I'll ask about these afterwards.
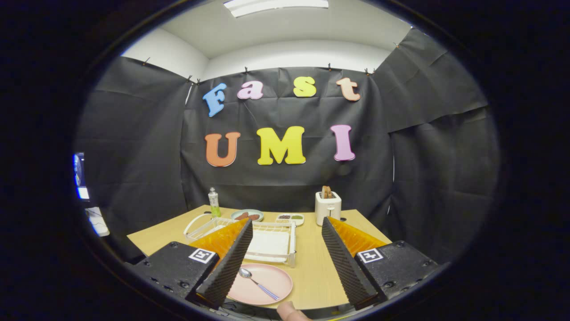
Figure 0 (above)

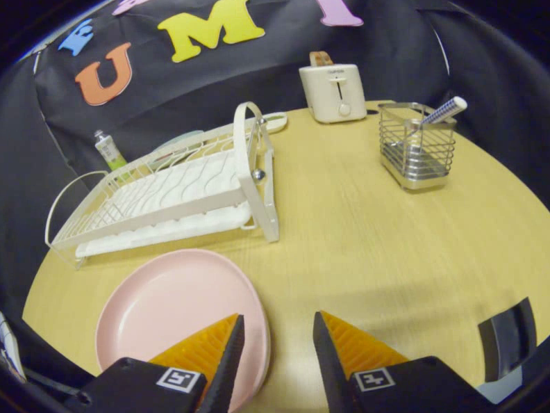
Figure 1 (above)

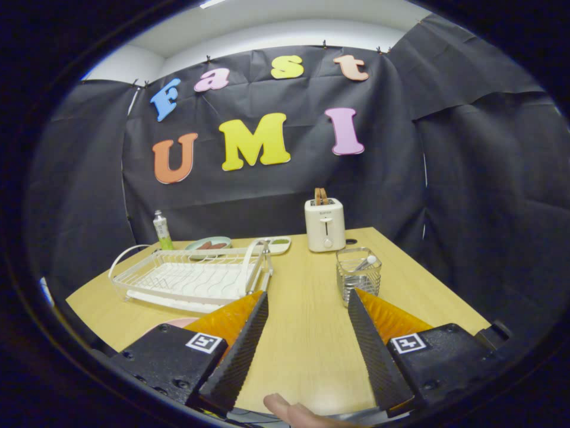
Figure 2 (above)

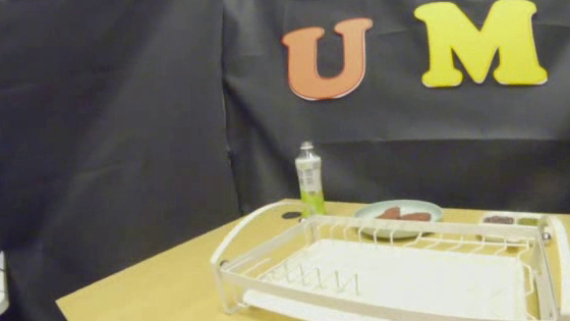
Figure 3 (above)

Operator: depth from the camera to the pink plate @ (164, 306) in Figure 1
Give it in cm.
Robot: 19.0
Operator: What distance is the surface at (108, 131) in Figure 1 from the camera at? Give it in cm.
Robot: 70.7
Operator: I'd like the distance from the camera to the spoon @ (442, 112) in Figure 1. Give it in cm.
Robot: 14.6
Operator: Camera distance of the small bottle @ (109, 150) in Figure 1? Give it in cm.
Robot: 50.9
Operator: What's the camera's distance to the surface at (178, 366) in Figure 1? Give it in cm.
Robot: 6.6
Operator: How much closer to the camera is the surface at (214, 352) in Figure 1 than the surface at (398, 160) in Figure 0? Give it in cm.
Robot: 79.3
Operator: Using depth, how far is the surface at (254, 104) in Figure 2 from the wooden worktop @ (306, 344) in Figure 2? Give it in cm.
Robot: 110.8
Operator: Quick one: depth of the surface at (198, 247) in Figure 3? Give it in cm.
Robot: 69.3
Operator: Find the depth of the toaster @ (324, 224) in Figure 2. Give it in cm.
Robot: 56.5
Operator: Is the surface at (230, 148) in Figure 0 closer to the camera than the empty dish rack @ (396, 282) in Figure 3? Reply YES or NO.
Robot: NO
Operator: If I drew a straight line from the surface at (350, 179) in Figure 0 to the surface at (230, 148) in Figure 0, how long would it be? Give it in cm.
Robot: 93.2
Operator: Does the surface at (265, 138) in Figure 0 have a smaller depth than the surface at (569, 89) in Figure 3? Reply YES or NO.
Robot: NO
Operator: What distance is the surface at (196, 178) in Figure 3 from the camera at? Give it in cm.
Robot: 106.7
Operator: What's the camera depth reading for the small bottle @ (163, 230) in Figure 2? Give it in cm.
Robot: 66.8
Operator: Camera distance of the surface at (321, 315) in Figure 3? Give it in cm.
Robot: 32.3
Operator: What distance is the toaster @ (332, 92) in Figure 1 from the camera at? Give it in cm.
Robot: 40.6
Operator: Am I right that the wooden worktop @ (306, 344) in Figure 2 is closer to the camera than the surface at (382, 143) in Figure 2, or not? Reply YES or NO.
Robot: YES
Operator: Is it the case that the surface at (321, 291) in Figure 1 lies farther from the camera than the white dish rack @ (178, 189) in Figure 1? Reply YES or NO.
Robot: NO
